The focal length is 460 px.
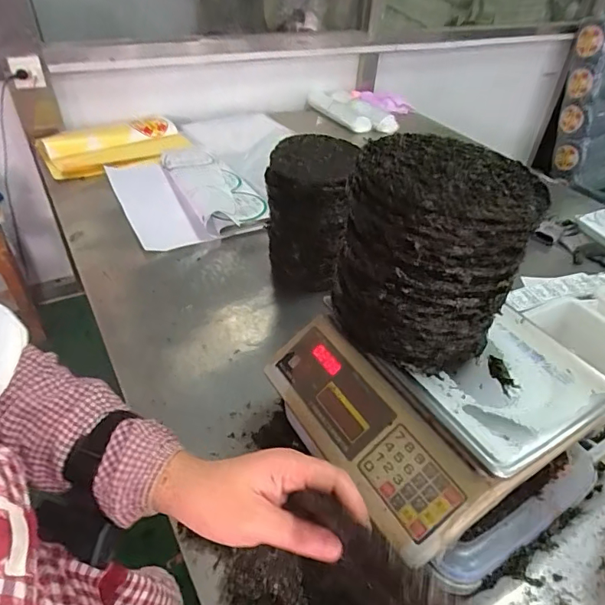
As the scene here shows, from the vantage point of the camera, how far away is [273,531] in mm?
303

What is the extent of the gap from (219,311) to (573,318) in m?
0.77

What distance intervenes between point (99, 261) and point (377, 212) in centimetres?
86.9

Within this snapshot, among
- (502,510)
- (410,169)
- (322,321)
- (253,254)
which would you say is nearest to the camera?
(410,169)

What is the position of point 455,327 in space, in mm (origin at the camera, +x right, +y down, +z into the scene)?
(172, 28, 517)

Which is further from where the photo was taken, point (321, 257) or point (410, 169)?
point (321, 257)

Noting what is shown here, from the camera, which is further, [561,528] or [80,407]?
[561,528]

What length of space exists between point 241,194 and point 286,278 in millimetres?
383

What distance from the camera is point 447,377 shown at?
21.45 inches

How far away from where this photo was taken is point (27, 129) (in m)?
1.59

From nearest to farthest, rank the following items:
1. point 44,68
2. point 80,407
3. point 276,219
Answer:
point 80,407, point 276,219, point 44,68

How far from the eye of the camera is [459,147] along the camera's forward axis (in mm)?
577

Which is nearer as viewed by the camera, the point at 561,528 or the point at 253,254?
the point at 561,528

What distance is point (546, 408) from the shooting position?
1.706 ft

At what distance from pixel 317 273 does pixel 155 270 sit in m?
0.39

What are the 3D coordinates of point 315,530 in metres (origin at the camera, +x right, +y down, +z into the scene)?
(0.009, 0.155, 0.308)

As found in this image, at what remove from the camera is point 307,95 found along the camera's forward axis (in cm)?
201.4

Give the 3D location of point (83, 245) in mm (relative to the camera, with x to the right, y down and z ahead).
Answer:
(-572, -148, 1237)

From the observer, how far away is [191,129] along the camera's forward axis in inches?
69.04

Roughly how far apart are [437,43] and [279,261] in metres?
2.00

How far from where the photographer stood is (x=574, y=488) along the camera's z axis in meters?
0.59

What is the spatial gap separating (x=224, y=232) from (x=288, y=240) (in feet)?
0.92

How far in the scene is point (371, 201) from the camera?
0.49 meters
